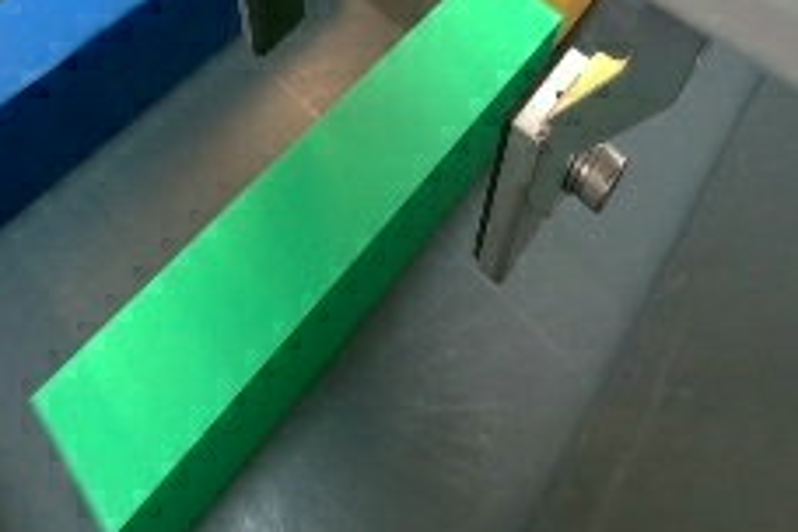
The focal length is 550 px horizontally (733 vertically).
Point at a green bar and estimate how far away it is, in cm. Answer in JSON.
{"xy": [173, 397], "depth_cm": 14.0}
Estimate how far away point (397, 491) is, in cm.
16.8
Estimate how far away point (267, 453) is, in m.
0.171
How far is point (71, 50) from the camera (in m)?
0.191
